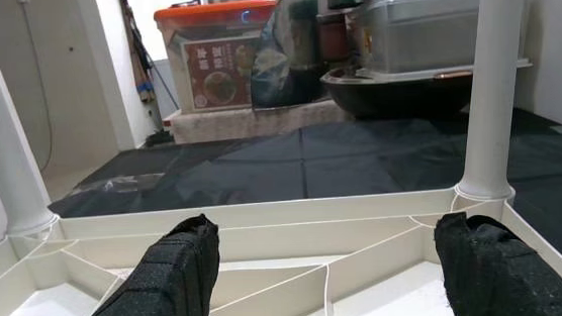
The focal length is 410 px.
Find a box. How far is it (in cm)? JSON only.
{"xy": [211, 39], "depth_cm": 112.8}
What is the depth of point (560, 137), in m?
0.642
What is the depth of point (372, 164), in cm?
62.6
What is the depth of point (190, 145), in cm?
84.9
